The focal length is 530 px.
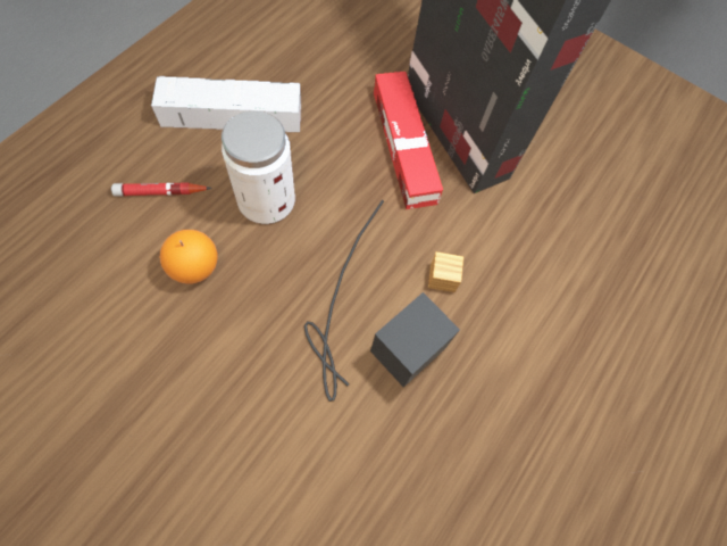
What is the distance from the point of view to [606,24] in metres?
1.721

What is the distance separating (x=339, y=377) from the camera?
0.574 m

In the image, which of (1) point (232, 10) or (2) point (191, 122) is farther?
(1) point (232, 10)

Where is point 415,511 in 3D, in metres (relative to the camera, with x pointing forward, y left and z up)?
(0.529, -0.052, -0.239)

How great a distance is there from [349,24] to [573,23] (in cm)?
42.3

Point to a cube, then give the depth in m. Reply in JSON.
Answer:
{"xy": [445, 272], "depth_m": 0.600}

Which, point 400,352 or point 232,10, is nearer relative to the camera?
point 400,352

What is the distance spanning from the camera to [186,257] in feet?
1.854

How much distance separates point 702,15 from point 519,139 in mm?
1687

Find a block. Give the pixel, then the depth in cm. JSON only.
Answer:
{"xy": [412, 339], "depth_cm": 53.0}

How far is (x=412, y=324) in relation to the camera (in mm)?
536

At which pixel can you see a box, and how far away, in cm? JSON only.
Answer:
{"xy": [223, 101], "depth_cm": 66.4}

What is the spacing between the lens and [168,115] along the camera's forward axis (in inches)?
26.47

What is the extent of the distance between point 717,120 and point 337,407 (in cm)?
68.8

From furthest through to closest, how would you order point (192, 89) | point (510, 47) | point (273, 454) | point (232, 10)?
point (232, 10), point (192, 89), point (273, 454), point (510, 47)

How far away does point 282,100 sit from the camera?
26.42 inches

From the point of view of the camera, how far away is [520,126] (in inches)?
22.65

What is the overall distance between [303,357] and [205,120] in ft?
1.091

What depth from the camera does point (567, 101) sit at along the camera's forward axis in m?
0.756

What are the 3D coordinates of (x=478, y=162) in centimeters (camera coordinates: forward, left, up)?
(63.9, -14.0, 13.4)
